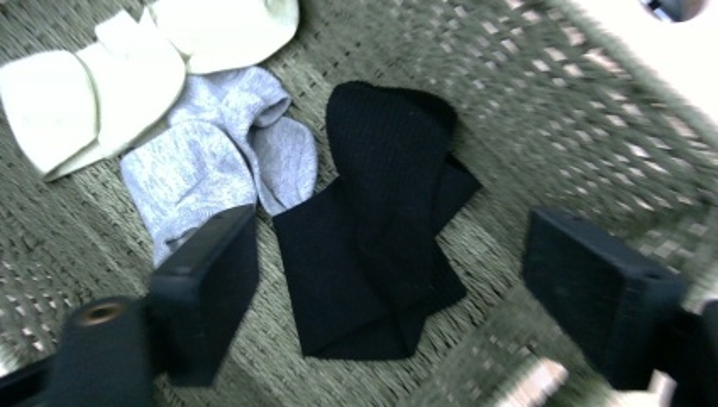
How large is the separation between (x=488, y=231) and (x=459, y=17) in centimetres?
12.8

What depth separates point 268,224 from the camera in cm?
23.6

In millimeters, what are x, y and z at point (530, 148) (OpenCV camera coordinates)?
(97, -31, 206)

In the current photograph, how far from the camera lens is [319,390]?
0.224m

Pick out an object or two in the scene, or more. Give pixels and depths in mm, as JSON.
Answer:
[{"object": "black socks", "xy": [378, 229], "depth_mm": 209}]

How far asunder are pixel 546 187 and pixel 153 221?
0.235 meters

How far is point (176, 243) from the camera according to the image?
19.7 cm

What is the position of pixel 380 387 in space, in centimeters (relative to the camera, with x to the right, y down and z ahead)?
(1.3, 11.3, 22.4)

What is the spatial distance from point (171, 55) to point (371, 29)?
0.417ft

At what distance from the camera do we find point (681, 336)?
0.202ft

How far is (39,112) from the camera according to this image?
23.1 centimetres

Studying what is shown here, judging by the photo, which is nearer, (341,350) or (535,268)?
(535,268)

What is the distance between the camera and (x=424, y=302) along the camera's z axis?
21.7 cm

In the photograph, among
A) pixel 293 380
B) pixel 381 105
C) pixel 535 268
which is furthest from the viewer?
pixel 293 380

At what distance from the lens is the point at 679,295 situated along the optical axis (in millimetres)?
62

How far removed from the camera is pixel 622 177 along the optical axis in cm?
16.8

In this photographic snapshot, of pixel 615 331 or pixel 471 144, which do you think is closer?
pixel 615 331

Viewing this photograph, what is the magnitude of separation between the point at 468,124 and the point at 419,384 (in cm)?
16.6
